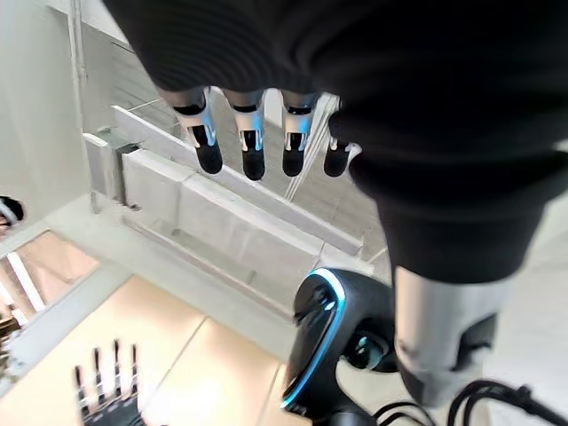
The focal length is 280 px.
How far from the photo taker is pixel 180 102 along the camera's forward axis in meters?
0.11

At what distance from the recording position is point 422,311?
0.296ft

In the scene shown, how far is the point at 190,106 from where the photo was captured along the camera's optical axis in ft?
0.38

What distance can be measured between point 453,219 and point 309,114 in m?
0.10

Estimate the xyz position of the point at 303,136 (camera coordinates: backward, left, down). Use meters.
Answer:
(-0.170, -0.008, -0.057)

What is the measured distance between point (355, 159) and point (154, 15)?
61mm

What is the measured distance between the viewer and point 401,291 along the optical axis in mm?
93

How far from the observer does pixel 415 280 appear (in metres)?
0.08

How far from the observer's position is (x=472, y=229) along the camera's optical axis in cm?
6.5

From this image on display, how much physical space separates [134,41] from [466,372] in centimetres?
15.2

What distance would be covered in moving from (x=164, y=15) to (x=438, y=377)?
0.470 ft

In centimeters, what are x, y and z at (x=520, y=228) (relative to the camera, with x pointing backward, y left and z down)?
(-6.5, -5.4, 0.0)

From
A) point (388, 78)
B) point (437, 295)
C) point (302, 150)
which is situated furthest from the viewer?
point (302, 150)

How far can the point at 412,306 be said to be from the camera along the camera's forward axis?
9.2 centimetres

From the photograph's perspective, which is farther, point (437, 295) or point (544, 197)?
point (437, 295)

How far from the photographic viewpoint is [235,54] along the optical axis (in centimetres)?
6.8

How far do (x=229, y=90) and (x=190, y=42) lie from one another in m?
0.03

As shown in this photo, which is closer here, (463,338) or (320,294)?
(463,338)

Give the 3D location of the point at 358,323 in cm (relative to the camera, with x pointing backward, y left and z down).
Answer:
(-34.1, -8.4, 11.6)

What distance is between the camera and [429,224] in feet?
0.22

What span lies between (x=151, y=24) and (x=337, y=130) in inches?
2.09

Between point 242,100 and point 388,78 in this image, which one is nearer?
point 388,78

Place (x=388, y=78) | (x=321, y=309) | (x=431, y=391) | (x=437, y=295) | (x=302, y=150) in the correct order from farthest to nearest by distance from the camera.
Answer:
(x=321, y=309) → (x=302, y=150) → (x=431, y=391) → (x=437, y=295) → (x=388, y=78)
